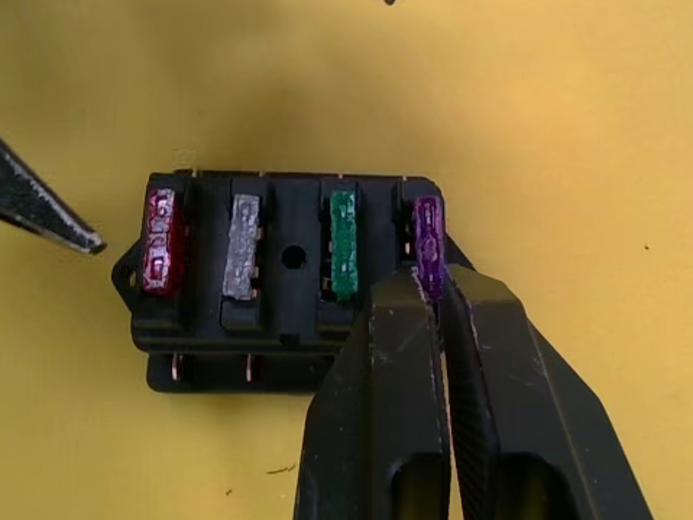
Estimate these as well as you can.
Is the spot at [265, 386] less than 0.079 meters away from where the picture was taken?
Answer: No
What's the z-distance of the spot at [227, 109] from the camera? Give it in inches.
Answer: About 6.0 inches
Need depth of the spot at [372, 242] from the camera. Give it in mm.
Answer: About 122 millimeters
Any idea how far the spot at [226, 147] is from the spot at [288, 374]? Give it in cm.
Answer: About 6.1 centimeters
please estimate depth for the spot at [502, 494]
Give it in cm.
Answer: About 6.2 centimeters
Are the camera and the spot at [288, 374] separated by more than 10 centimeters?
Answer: Yes
